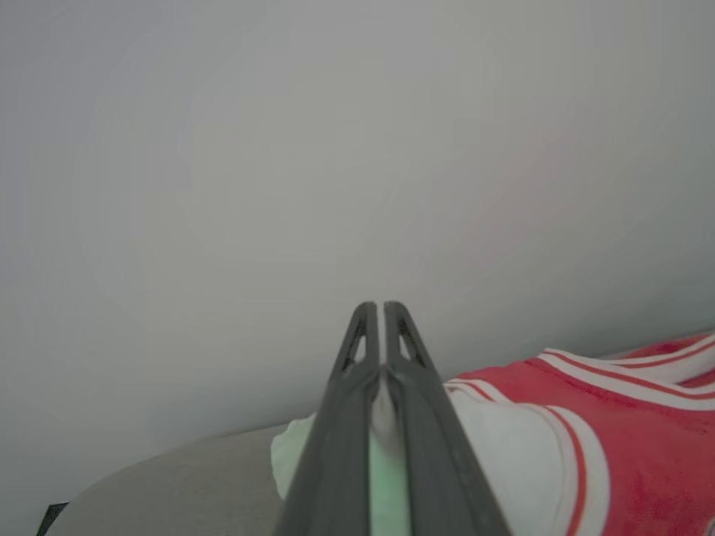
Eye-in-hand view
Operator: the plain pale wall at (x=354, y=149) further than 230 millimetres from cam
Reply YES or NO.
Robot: YES
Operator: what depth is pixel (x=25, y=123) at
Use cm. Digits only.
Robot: 29.4
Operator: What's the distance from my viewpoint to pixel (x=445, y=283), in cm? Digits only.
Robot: 40.8
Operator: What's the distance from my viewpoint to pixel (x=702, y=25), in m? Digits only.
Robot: 0.251
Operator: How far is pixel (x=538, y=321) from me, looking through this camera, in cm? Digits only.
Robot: 45.1
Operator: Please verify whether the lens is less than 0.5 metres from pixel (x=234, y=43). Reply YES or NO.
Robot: YES
